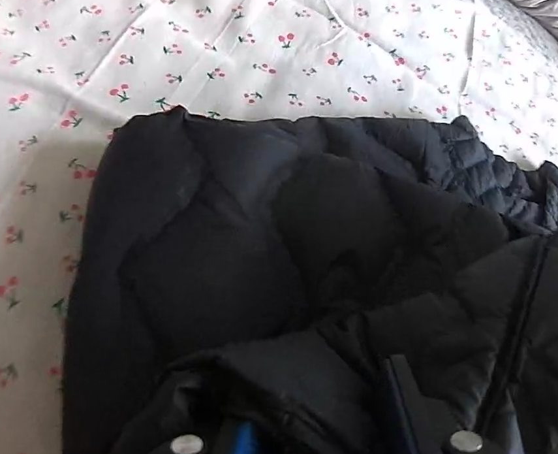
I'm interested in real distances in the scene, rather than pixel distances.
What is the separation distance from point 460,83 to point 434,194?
206 mm

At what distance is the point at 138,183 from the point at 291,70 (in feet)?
0.535

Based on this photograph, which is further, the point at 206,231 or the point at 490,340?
the point at 206,231

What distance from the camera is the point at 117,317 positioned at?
0.148 metres

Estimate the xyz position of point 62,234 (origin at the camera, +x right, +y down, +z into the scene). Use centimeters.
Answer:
(-11.2, 0.1, 18.5)

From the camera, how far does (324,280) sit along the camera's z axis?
178mm

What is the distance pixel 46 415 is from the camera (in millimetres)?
147

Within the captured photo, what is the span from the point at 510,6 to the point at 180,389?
75.6 cm

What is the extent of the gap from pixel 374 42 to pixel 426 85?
0.199 ft

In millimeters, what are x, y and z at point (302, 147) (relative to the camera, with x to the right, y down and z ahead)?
(12, -43, 213)

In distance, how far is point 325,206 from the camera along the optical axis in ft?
0.623

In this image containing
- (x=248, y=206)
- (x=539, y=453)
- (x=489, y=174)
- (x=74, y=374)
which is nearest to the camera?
(x=539, y=453)

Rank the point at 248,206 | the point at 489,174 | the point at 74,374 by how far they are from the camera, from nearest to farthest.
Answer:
1. the point at 74,374
2. the point at 248,206
3. the point at 489,174

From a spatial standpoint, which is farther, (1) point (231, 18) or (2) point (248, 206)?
(1) point (231, 18)

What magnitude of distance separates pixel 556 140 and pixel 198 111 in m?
0.369

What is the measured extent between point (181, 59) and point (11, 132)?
4.90 inches

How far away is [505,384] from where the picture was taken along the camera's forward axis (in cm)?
11.0

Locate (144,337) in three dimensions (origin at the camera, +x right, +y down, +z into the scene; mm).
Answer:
(-54, 42, 147)

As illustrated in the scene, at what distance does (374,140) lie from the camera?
9.56 inches

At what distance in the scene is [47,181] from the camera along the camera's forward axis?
0.195 m

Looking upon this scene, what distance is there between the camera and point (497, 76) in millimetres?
359

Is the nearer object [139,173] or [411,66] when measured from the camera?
[139,173]

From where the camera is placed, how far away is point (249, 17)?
0.300 metres
